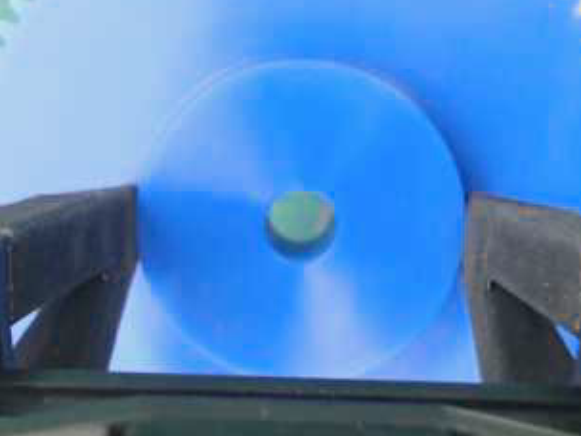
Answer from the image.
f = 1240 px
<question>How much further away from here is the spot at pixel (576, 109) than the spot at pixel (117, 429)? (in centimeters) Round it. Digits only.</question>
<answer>8</answer>
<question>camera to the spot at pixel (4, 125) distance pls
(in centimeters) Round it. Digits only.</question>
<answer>18</answer>
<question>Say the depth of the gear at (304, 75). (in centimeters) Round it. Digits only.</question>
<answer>18</answer>
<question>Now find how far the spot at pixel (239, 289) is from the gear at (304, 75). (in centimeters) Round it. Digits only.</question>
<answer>3</answer>
